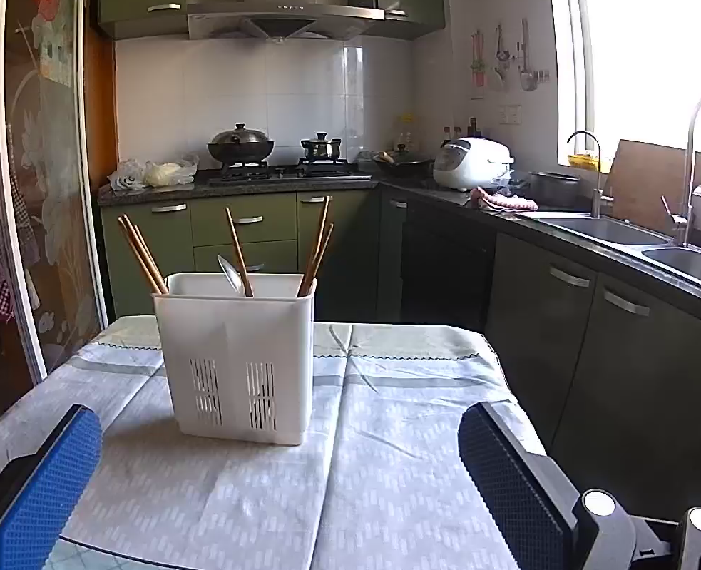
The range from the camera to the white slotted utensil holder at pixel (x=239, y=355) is 37 cm.
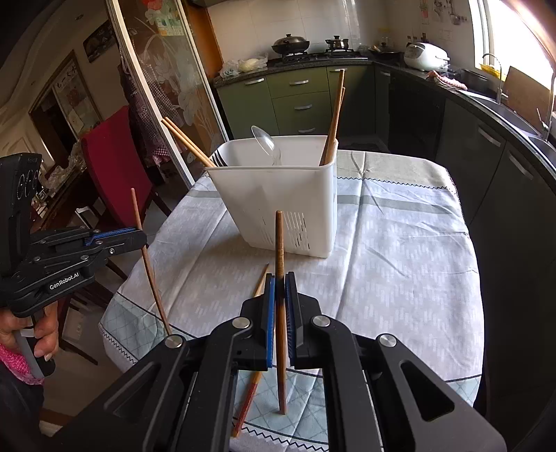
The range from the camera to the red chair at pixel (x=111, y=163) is 77 cm.
